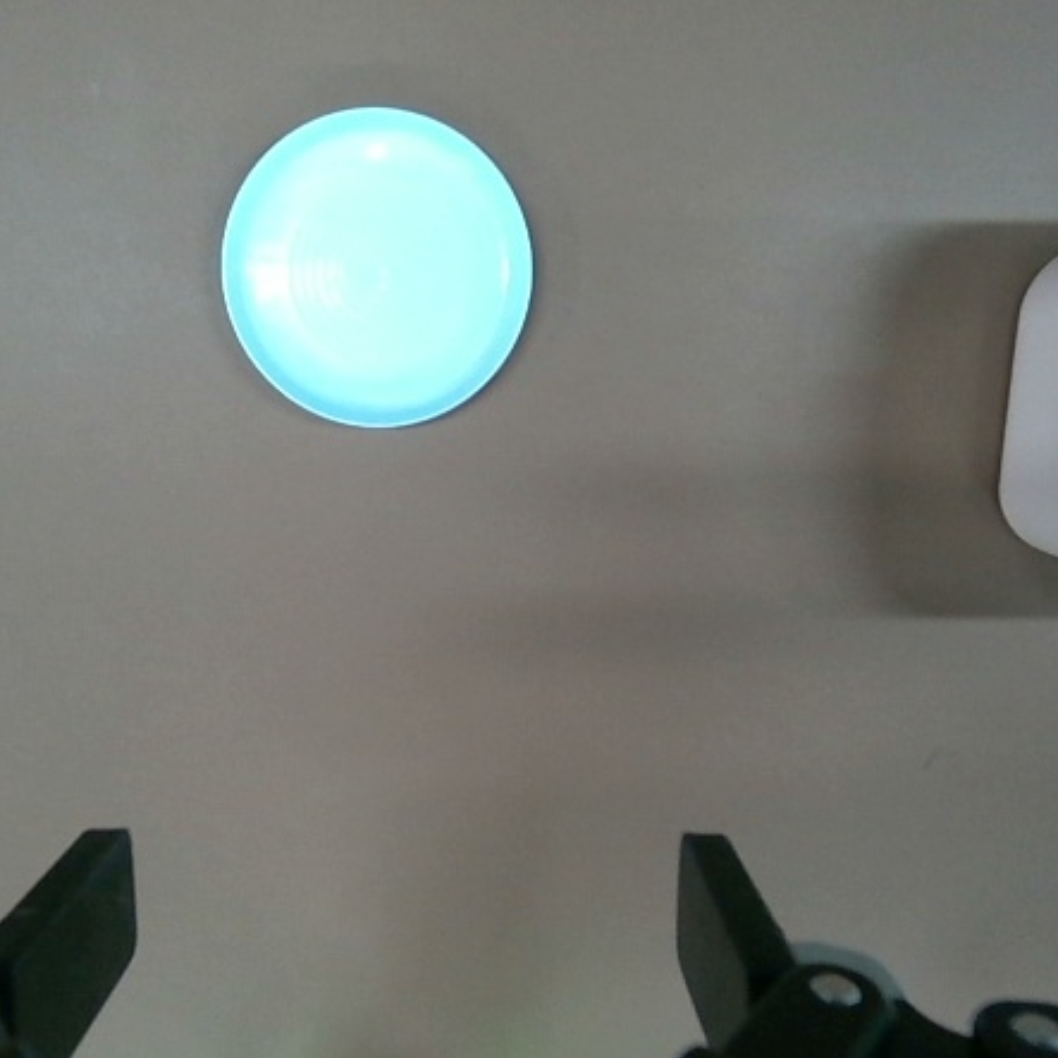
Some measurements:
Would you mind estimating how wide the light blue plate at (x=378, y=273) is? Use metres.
0.184 metres

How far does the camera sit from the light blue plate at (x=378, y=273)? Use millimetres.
564 millimetres

